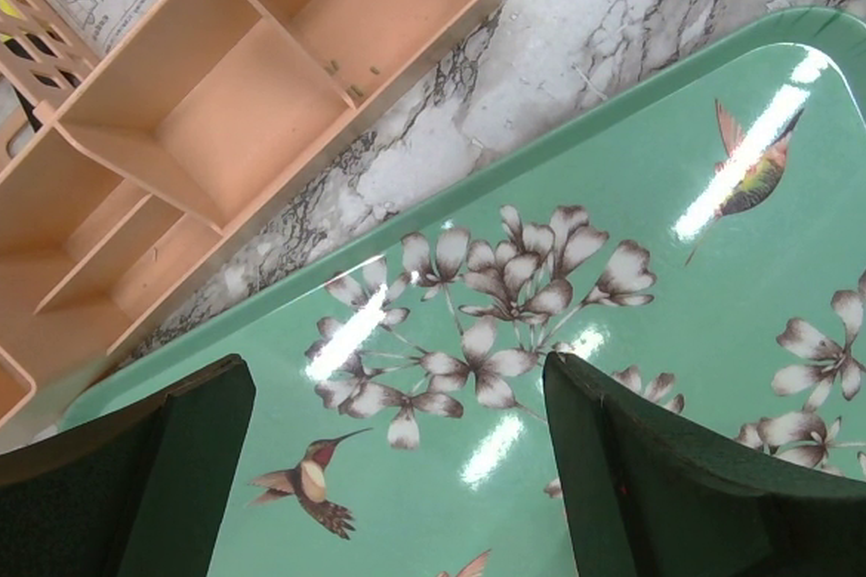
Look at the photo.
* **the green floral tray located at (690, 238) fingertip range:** 0.19 m
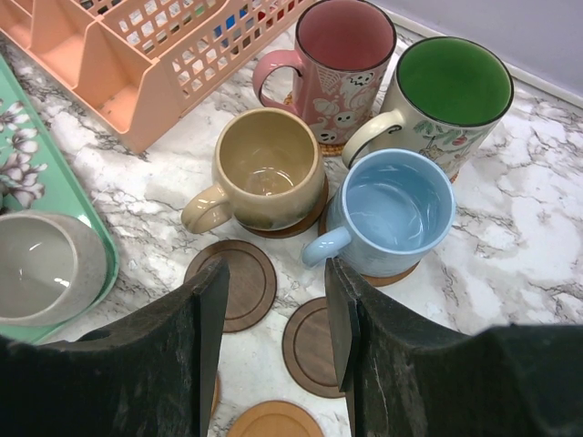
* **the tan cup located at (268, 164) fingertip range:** 0.23 m
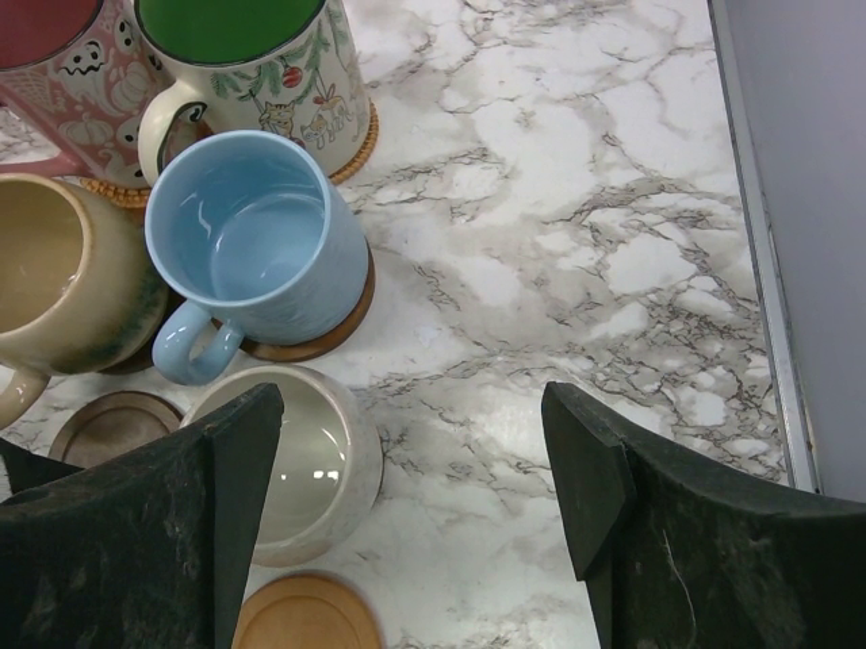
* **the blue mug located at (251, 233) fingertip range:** 0.23 m
